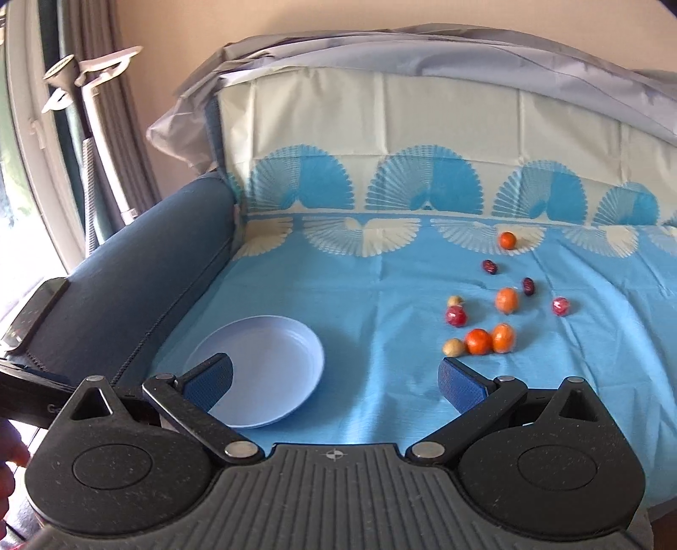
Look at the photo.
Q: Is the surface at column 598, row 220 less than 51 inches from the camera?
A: Yes
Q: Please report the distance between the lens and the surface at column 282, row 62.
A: 591 millimeters
